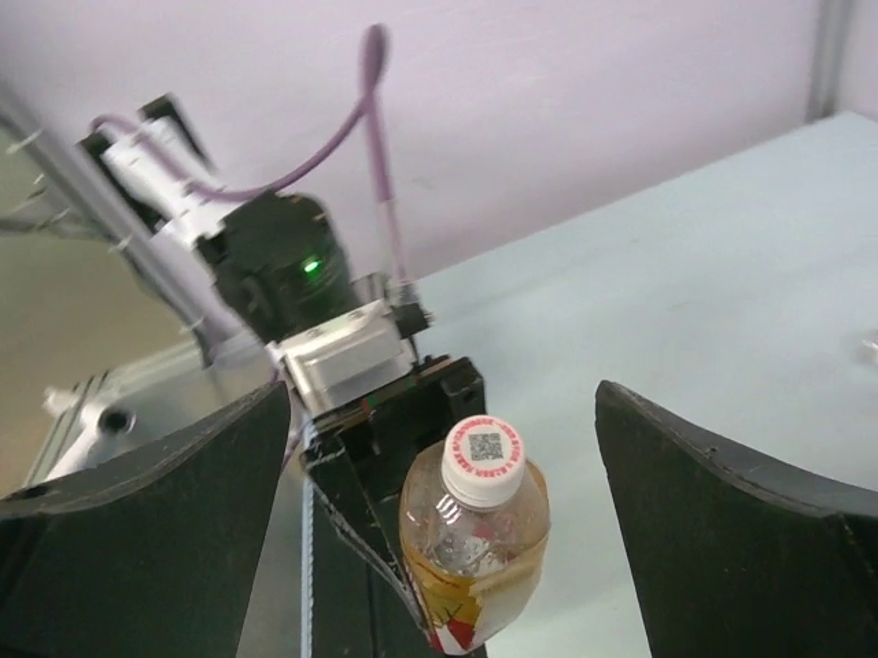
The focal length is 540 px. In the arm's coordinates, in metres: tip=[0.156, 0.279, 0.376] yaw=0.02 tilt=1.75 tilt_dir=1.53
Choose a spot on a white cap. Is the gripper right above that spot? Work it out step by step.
White cap: pixel (483, 458)
Going straight down, the gripper lands at: (519, 556)
Error right in the image ≈ -0.001 m
Error up in the image ≈ 0.014 m
Image right, in the arm's axes = (cos(yaw), sin(yaw)) = (cos(0.02), sin(0.02)) = (1.000, 0.020)
Image up, in the arm's axes = (-sin(yaw), cos(yaw)) = (-0.020, 1.000)
Move = error right × image right + error up × image up = -0.001 × (1.000, 0.020) + 0.014 × (-0.020, 1.000) = (-0.001, 0.014) m
New position = tip + move = (0.156, 0.279) + (-0.001, 0.014) = (0.155, 0.293) m
Distance to move = √((-0.001)² + 0.014²) = 0.014 m
Lined up (within 0.02 m)? 0.014 < 0.02, so yes
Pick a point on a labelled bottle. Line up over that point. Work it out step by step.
Labelled bottle: pixel (473, 506)
Going straight down, the gripper lands at: (519, 556)
Error right in the image ≈ -0.010 m
Error up in the image ≈ 0.006 m
Image right, in the arm's axes = (cos(yaw), sin(yaw)) = (cos(0.02), sin(0.02)) = (1.000, 0.020)
Image up, in the arm's axes = (-sin(yaw), cos(yaw)) = (-0.020, 1.000)
Move = error right × image right + error up × image up = -0.010 × (1.000, 0.020) + 0.006 × (-0.020, 1.000) = (-0.010, 0.006) m
New position = tip + move = (0.156, 0.279) + (-0.010, 0.006) = (0.146, 0.285) m
Distance to move = √((-0.010)² + 0.006²) = 0.012 m
Lined up already (within 0.02 m)? 0.012 < 0.02, so yes
